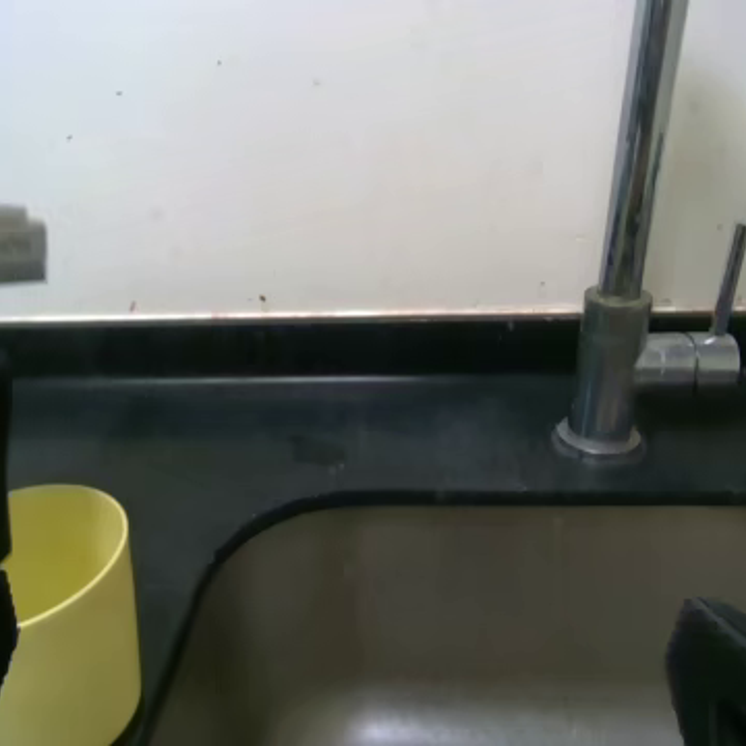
Would the faucet seen at (630, 359) need a longer hook than the yellow cup seen at (69, 693) to pull it in to the camera?
(a) no
(b) yes
b

In a camera coordinate system whose z axis points into the scene, would the faucet seen at (630, 359) sit at a higher z than the yellow cup seen at (69, 693)?
(a) yes
(b) no
a

After turning the image 90 degrees clockwise, is the faucet seen at (630, 359) below or above the yellow cup seen at (69, 693)?
(a) below
(b) above
a

If I nudge the faucet seen at (630, 359) away from the yellow cup seen at (69, 693), which way does it travel in the photo, right or left?
(a) right
(b) left
a

